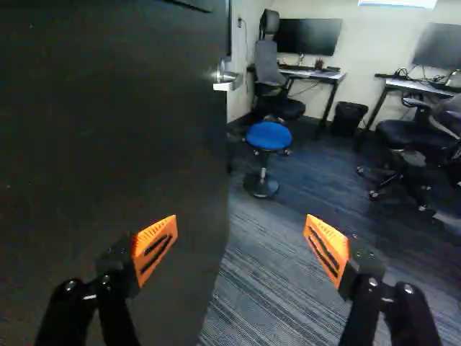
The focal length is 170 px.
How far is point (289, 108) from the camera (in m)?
1.787
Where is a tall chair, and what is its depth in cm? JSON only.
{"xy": [271, 72], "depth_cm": 180.9}
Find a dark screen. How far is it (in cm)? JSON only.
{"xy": [309, 37], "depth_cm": 211.3}
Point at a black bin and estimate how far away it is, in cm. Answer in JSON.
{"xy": [348, 114], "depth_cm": 226.3}
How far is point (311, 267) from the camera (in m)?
1.059
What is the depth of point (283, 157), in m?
2.002
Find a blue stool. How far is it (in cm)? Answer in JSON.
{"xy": [269, 136], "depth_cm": 121.2}
